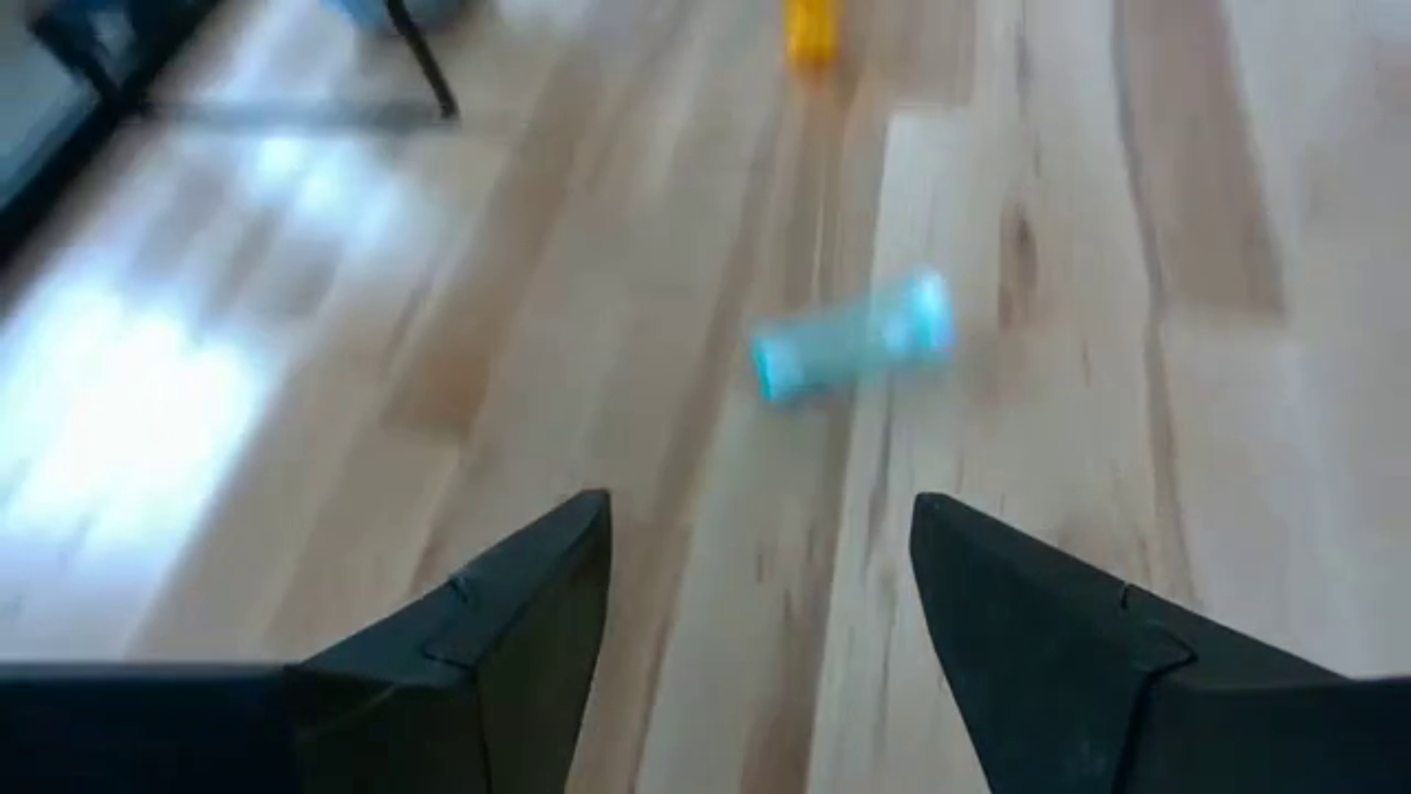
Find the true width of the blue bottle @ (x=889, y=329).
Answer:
23 mm
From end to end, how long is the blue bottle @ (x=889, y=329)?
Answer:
63 mm
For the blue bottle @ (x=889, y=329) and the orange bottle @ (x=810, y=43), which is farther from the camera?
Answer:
The orange bottle
